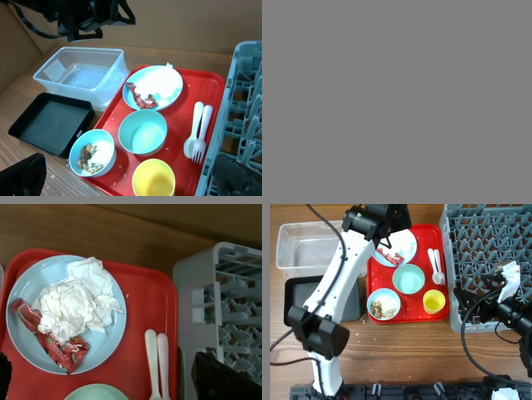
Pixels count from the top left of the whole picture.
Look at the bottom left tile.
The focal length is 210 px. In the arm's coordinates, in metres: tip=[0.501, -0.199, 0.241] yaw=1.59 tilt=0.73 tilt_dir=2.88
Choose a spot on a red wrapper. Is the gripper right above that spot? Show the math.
Red wrapper: pixel (64, 350)
Where the gripper would land: (62, 347)
Offset right in the picture ≈ 0.004 m
Offset up in the picture ≈ -0.004 m
Picture right, in the arm's axes = (cos(yaw), sin(yaw)) = (cos(1.59), sin(1.59)) = (-0.019, 1.000)
Picture up, in the arm's axes = (-sin(yaw), cos(yaw)) = (-1.000, -0.019)
Move = offset right × picture right + offset up × picture up = 0.004 × (-0.019, 1.000) + (-0.004) × (-1.000, -0.019) = (0.004, 0.004) m
Target = tip + move = (0.501, -0.199) + (0.004, 0.004) = (0.505, -0.195) m
Length of the move = √(0.004² + 0.004²) = 0.006 m
Lined up (within 0.02 m)? 0.006 < 0.02, so yes
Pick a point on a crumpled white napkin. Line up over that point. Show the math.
Crumpled white napkin: pixel (69, 302)
Where the gripper would land: (62, 347)
Offset right in the picture ≈ 0.008 m
Offset up in the picture ≈ 0.072 m
Picture right, in the arm's axes = (cos(yaw), sin(yaw)) = (cos(1.59), sin(1.59)) = (-0.019, 1.000)
Picture up, in the arm's axes = (-sin(yaw), cos(yaw)) = (-1.000, -0.019)
Move = offset right × picture right + offset up × picture up = 0.008 × (-0.019, 1.000) + 0.072 × (-1.000, -0.019) = (-0.072, 0.007) m
Target = tip + move = (0.501, -0.199) + (-0.072, 0.007) = (0.429, -0.192) m
Length of the move = √((-0.072)² + 0.007²) = 0.072 m
Lined up to begin with (within 0.02 m)? 0.072 ≥ 0.02, so no
